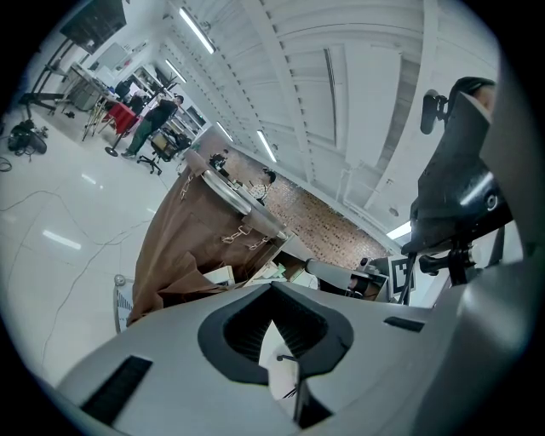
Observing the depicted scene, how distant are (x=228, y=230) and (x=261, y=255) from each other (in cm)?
19.8

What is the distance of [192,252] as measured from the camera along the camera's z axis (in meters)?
0.262

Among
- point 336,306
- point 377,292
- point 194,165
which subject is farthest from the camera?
point 194,165

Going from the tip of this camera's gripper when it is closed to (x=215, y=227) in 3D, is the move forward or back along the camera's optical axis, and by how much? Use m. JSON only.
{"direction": "forward", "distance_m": 0.158}

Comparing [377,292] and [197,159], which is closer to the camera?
[377,292]

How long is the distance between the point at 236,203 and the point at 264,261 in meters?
0.261

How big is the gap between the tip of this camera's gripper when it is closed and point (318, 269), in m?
0.124

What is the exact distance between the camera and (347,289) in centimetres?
17.5

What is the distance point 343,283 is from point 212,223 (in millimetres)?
276

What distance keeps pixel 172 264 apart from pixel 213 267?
0.348ft

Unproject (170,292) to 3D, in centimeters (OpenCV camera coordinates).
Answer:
(-29.3, 21.8, 27.6)

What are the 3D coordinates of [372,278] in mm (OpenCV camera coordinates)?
(166, 104, 172)

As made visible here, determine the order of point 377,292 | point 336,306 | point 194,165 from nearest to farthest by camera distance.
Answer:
point 336,306 → point 377,292 → point 194,165

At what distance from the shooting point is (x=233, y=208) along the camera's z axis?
25.3cm

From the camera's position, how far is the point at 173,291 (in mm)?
271

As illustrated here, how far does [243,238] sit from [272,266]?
180mm

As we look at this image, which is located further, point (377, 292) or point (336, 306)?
point (377, 292)

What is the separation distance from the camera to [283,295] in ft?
0.271

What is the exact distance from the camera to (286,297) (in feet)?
0.260

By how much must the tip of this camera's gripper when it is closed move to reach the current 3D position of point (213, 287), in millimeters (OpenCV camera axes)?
(-173, 142, 197)

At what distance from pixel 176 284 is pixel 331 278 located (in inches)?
14.10

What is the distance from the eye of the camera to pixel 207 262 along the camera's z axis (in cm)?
29.6

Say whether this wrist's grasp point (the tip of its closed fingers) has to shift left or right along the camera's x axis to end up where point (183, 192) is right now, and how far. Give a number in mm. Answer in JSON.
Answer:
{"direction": "left", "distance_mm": 214}

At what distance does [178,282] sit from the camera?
0.257 metres

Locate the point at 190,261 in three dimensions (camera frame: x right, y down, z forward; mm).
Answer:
(-190, 102, 255)

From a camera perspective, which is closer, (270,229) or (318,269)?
(318,269)

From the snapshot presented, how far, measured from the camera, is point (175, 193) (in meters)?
0.346
